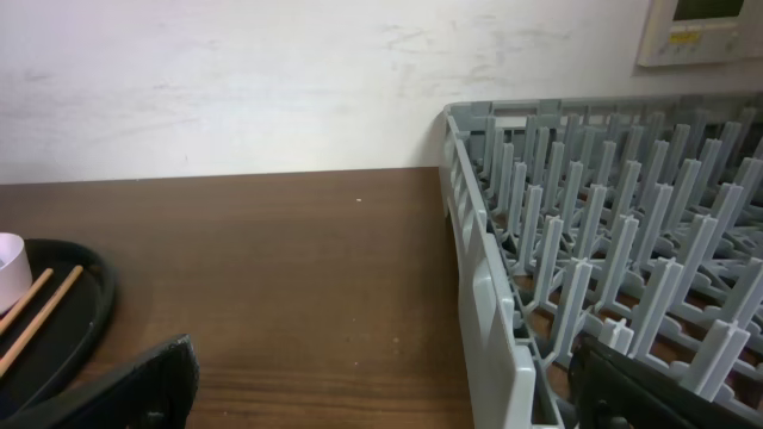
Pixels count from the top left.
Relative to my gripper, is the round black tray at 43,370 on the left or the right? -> left
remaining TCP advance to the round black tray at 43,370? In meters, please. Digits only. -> 0.150
